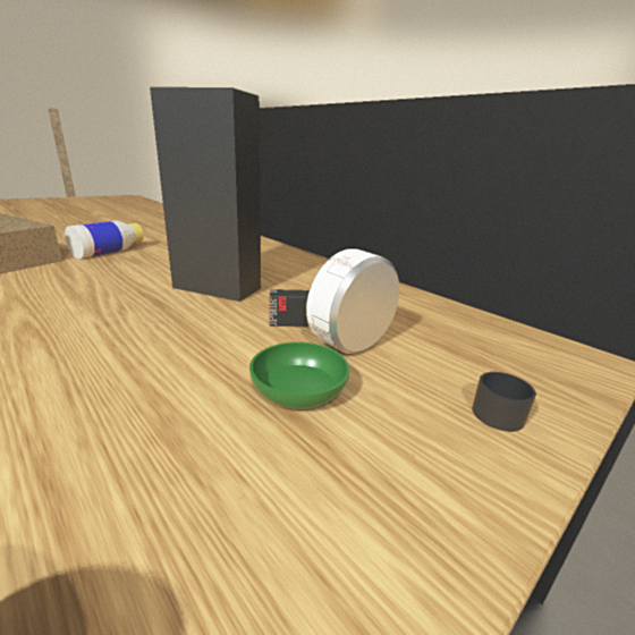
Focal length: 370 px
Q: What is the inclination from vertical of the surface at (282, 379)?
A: 90°
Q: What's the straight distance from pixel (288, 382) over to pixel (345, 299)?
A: 7 centimetres
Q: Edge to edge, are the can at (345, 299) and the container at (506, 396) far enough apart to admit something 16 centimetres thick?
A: no
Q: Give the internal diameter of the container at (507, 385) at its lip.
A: 3 centimetres
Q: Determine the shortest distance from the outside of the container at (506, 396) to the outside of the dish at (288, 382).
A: 9 centimetres
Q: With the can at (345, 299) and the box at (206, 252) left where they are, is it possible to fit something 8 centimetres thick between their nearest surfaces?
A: yes
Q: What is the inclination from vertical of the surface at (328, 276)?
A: 42°
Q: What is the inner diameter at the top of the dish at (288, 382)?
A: 7 centimetres
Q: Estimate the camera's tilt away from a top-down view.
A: 66°
